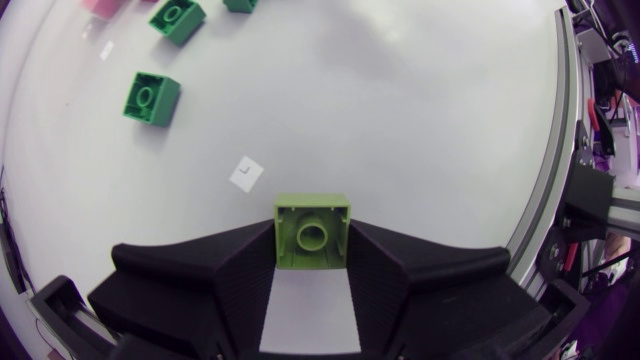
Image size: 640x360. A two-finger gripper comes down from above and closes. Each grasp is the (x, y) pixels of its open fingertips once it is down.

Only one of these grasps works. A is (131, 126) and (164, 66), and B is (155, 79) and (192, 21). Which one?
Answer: A

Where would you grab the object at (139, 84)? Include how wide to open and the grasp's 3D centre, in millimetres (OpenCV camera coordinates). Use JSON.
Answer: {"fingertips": [[144, 133], [167, 70]], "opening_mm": 48, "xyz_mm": [-109, -44, 128]}

